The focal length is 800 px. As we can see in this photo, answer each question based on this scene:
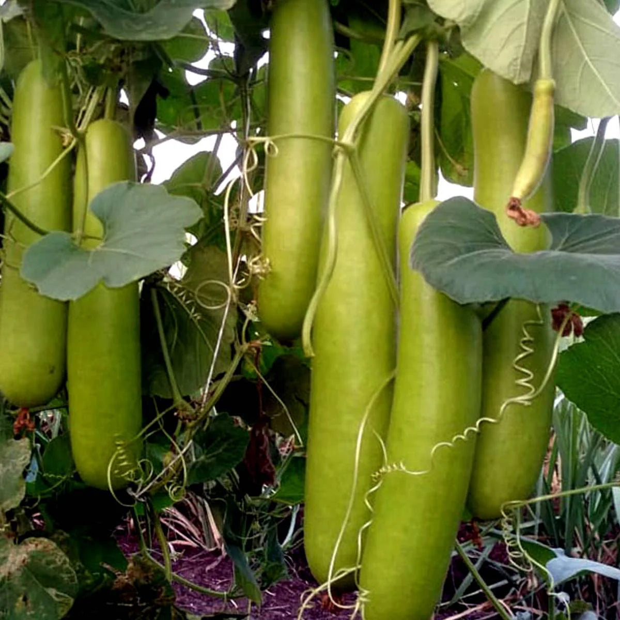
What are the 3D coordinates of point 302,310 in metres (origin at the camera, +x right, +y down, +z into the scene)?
(0.00, 0.00, 0.49)

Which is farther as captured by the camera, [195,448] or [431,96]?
[195,448]

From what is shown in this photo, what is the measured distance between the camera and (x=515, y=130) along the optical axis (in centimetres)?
47

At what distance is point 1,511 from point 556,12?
0.49 m

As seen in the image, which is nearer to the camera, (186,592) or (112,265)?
(112,265)

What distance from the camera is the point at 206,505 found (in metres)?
1.09

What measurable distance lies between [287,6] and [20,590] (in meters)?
0.44

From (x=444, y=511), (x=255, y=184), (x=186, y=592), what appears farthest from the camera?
(x=186, y=592)

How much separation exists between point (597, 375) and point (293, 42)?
332 mm

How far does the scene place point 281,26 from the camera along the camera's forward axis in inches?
20.7

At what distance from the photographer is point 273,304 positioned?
495mm

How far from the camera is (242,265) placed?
64 cm

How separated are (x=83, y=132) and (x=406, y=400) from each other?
0.28 metres

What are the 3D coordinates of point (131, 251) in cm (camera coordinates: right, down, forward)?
(-10, -3, 44)

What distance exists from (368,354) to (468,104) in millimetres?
351

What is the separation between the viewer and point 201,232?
0.76m

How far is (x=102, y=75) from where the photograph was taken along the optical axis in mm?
549

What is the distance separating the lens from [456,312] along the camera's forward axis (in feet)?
1.36

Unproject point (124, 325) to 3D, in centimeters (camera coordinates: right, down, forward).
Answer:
(-12, 1, 51)

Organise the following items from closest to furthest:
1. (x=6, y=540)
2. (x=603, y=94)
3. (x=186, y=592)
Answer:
1. (x=603, y=94)
2. (x=6, y=540)
3. (x=186, y=592)

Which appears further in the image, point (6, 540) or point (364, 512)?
point (6, 540)

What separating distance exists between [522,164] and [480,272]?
7 cm

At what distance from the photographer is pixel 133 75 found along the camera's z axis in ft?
1.88
